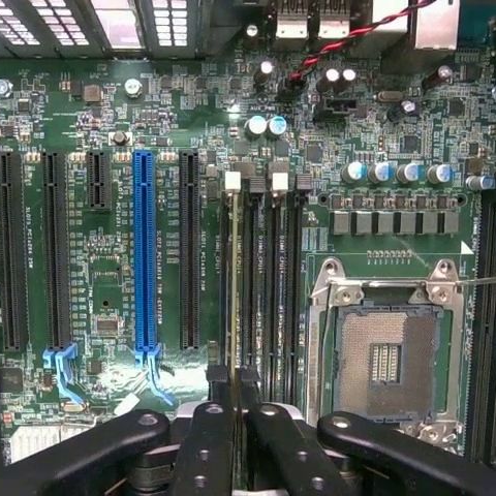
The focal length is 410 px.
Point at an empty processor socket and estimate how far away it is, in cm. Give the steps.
Pixel: (384, 362)
Opposite edges: (338, 361), (433, 364)
Apparent size = √((433 − 338)² + (364 − 361)²) = 95 px
Actual size ≈ 4.8 cm
Distance = focal length × actual size / apparent size = 410 × 4.8 / 95 = 20.7 cm
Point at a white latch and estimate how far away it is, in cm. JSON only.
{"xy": [231, 183], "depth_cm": 17.1}
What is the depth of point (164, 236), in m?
0.191
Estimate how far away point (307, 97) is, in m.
0.187
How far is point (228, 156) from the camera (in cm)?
18.9
